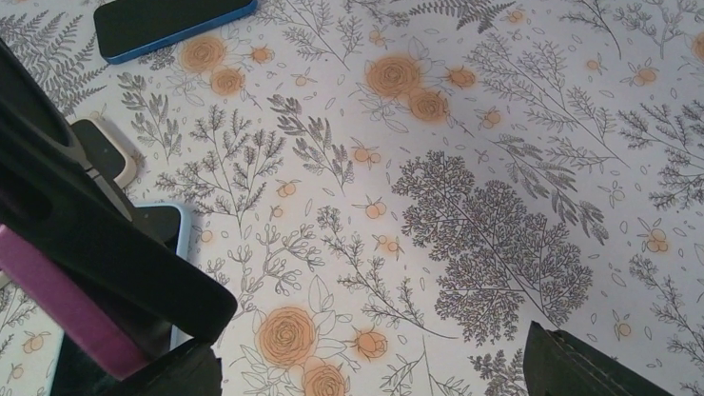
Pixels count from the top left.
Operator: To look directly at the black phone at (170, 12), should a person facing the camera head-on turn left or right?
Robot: Right.
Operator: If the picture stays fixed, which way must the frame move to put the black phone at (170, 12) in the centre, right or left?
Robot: Left.
